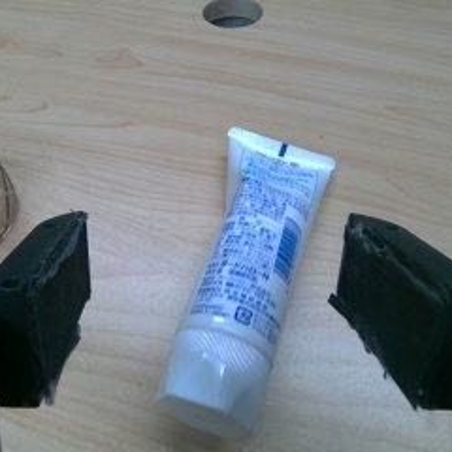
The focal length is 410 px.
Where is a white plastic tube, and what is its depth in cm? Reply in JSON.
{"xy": [249, 272], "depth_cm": 15.9}
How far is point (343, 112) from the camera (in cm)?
26.1
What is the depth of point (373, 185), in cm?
22.7
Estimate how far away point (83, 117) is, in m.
0.27
